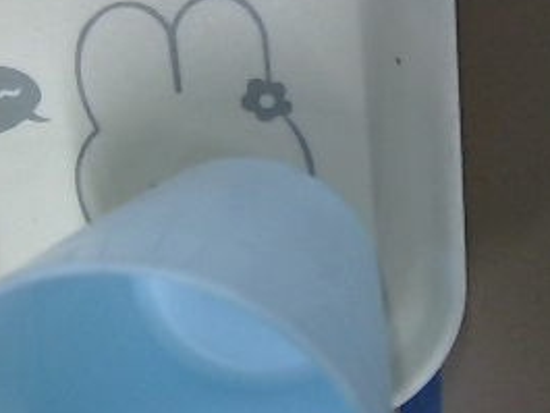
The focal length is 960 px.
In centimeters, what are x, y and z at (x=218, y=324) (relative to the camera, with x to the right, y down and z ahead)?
(-1.3, 2.7, 22.1)

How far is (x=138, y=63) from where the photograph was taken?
8.12 inches

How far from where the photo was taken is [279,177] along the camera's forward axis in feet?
0.671

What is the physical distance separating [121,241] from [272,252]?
0.025 metres

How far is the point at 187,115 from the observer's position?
0.210m

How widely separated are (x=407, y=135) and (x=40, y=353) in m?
0.087

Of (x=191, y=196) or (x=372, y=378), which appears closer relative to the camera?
(x=372, y=378)

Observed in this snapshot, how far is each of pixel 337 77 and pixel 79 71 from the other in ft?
0.182

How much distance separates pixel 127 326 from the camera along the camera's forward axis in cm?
21.3

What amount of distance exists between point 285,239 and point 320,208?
2.9 centimetres

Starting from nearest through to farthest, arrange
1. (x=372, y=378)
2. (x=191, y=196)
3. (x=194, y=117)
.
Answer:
(x=372, y=378) < (x=191, y=196) < (x=194, y=117)

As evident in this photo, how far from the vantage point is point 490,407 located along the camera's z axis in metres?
0.233

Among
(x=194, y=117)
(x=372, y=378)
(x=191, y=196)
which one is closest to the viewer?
(x=372, y=378)

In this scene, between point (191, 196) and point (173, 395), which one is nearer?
point (191, 196)

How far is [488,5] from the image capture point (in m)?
0.199

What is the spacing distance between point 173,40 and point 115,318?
0.061m

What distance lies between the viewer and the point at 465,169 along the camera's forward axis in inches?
8.35

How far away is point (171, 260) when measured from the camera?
0.489 ft

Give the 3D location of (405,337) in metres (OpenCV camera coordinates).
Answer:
(0.030, 0.030, 0.223)

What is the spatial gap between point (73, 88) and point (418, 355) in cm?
9.7

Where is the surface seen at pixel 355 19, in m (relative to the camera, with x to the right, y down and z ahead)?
(0.017, -0.039, 0.200)

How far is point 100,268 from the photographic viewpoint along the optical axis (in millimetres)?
145

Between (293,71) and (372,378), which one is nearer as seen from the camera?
(372,378)
